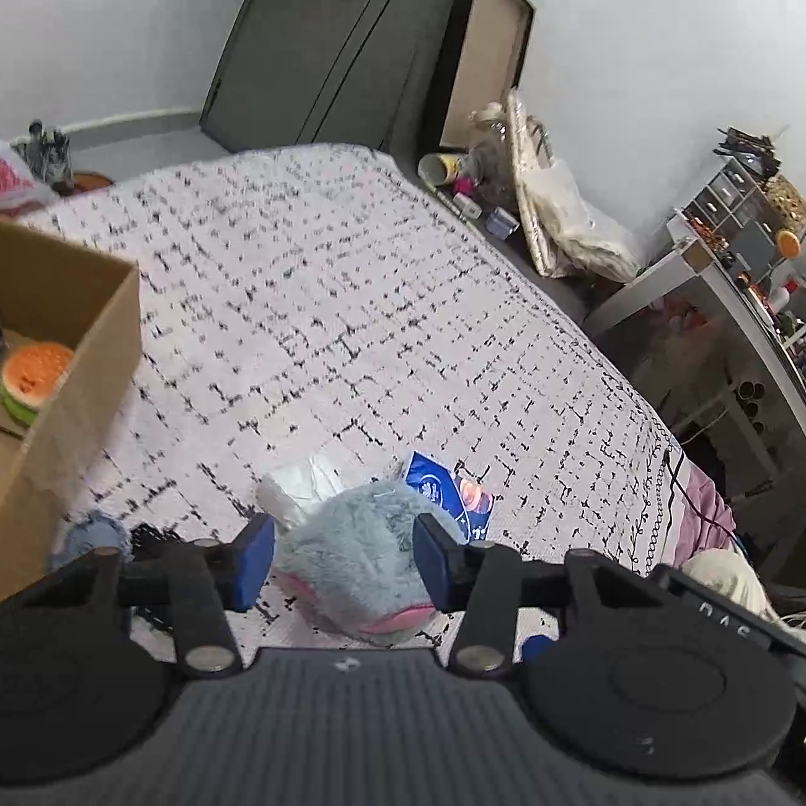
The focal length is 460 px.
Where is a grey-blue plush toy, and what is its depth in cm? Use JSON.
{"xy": [348, 563], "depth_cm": 21.0}
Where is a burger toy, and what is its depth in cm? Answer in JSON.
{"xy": [31, 371], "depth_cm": 21.4}
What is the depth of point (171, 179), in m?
0.40
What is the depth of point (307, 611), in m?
0.24
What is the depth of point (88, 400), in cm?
19.7
